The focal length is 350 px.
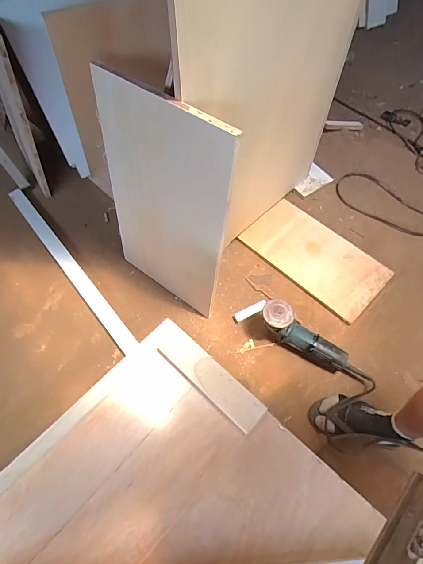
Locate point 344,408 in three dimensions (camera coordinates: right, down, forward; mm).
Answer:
(343, 326, 904)

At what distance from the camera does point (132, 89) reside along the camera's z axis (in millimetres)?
644

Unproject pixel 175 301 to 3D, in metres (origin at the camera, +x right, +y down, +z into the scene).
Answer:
(-0.112, 0.061, 1.089)

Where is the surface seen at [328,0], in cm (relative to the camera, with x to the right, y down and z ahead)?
(24.4, -58.7, 73.5)

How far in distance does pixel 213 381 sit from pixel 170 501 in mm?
184

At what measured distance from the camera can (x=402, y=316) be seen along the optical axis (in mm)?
1064

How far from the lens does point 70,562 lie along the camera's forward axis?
48.4cm

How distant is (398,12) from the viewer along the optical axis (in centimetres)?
217.7

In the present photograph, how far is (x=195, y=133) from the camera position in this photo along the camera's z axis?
639 mm

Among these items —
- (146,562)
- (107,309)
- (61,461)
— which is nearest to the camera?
(146,562)

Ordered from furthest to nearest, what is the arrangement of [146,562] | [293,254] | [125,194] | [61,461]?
[293,254] > [125,194] > [61,461] > [146,562]

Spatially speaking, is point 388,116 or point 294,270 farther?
point 388,116

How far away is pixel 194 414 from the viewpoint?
0.58m

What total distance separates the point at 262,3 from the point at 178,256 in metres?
0.57

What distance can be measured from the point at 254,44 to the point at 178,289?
65.4 cm

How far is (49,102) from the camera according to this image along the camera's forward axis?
109.1cm

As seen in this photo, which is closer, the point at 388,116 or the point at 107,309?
the point at 107,309

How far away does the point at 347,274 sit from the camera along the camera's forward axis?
1137 mm

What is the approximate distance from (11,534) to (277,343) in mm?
730

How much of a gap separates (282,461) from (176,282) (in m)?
0.60

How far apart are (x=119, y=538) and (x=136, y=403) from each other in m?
0.18

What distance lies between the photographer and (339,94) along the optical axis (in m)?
1.80
